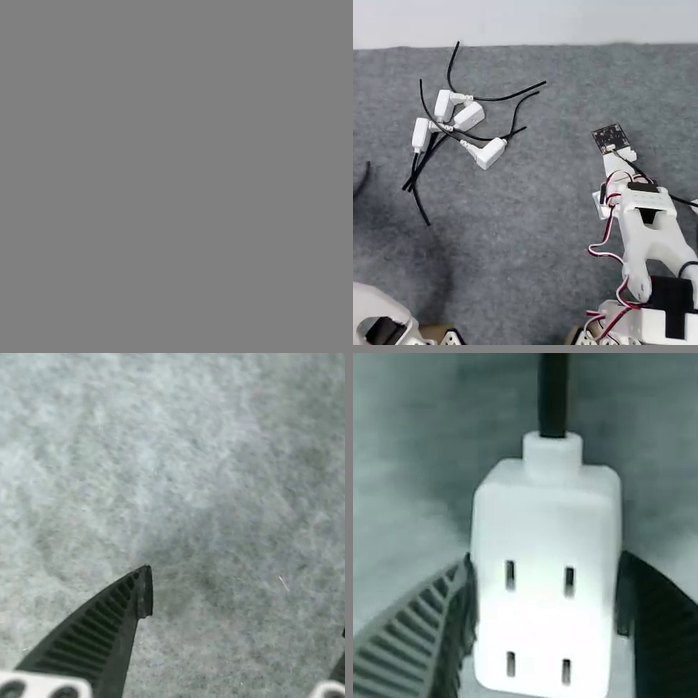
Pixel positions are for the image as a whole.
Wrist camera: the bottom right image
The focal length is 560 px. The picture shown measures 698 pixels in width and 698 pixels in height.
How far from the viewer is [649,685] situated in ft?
0.294

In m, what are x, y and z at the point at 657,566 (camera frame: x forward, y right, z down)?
(0.146, 0.034, 0.011)

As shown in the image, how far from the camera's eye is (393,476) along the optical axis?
0.146m

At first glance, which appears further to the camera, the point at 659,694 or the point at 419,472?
the point at 419,472

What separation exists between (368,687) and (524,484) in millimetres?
47

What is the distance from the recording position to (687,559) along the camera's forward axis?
143 mm

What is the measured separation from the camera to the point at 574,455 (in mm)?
113

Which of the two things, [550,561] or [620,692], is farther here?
[620,692]

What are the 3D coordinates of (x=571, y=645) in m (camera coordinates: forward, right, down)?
(0.122, 0.010, 0.025)

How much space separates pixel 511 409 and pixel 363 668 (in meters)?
0.068

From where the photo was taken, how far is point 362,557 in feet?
0.517

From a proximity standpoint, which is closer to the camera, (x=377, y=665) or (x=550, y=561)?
(x=377, y=665)

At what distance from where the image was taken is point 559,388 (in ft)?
0.373

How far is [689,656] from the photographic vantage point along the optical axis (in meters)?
0.096

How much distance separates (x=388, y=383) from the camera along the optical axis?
13.6 cm

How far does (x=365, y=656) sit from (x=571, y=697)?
49mm
